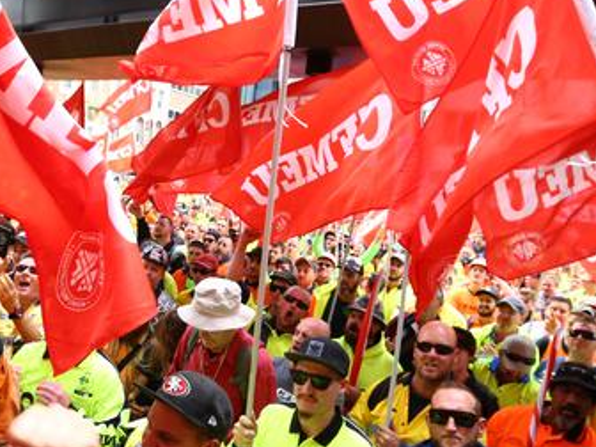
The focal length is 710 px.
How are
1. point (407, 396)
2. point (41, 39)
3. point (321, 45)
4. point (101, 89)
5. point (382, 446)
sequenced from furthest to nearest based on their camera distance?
point (101, 89) > point (41, 39) > point (321, 45) > point (407, 396) > point (382, 446)

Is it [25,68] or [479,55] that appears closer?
[25,68]

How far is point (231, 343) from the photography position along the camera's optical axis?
14.7ft

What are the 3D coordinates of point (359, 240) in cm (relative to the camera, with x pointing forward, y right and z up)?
(752, 62, -17)

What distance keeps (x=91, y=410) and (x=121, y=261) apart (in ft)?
5.30

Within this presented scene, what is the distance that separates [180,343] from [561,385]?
7.67 ft

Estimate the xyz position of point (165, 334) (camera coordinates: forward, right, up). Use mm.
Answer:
(5022, -950, -795)

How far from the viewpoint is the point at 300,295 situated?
632 centimetres

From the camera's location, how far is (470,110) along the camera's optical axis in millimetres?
3429

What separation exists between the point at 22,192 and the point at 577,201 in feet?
9.31

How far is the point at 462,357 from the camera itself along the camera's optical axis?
4.90m

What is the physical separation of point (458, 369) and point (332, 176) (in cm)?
149

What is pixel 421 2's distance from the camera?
363 centimetres

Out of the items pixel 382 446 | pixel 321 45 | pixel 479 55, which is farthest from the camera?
pixel 321 45

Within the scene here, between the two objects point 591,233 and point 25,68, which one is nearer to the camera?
point 25,68

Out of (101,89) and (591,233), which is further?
(101,89)

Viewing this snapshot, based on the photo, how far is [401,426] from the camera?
15.1 ft

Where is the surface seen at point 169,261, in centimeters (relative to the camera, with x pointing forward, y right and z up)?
(904, -166, -49)

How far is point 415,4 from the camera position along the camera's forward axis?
11.9 feet

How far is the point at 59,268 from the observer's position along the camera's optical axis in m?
2.27

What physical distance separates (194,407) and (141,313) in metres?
0.40

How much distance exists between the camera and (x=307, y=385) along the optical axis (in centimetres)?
336

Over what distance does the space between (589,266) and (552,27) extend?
8.33 metres
